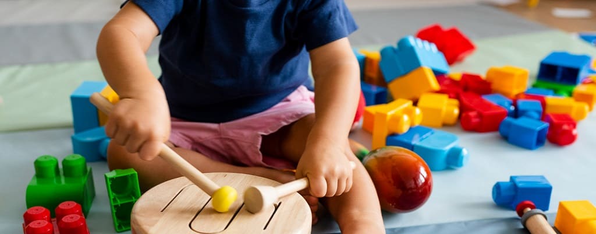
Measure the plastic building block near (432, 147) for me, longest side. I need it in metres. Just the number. 0.088
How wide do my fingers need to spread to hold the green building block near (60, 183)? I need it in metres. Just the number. 0.063
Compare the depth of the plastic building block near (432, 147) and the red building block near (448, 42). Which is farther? red building block
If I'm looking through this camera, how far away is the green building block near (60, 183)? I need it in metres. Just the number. 0.921
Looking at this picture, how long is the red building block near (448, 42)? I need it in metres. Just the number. 0.080
